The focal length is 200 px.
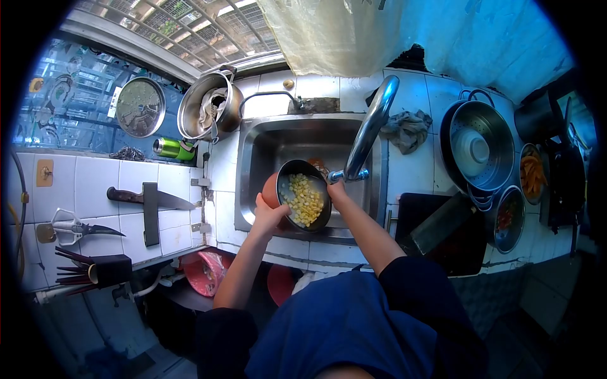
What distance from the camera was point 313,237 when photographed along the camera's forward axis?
592 millimetres

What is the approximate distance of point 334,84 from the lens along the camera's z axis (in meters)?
0.57

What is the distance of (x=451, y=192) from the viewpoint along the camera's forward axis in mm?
482

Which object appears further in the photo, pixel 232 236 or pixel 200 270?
pixel 200 270

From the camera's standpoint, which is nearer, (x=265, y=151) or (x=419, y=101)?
(x=419, y=101)

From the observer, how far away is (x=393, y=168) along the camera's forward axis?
0.53 meters

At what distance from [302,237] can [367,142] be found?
424 millimetres

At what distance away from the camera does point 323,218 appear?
0.57 meters

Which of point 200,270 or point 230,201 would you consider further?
point 200,270

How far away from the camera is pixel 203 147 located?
706mm

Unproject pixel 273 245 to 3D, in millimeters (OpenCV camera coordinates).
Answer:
(-115, 173, 643)

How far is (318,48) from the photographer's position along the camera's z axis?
1.285 ft

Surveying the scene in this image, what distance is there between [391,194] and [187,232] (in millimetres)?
725

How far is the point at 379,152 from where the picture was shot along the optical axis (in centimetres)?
53.9

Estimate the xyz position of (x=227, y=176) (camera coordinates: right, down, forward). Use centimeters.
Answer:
(-29.1, -6.9, 67.7)

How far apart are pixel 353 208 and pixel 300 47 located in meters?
0.43

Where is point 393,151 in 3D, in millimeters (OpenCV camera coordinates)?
(258, -130, 528)

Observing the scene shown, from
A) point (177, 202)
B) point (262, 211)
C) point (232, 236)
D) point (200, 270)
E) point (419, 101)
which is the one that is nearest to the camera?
point (262, 211)

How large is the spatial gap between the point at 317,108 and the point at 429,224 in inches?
19.46

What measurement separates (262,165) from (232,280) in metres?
0.50

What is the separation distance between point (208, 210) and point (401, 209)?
27.44 inches

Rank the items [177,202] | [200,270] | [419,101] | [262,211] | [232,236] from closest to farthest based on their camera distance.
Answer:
1. [262,211]
2. [419,101]
3. [177,202]
4. [232,236]
5. [200,270]

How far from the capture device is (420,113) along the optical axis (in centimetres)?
47.5
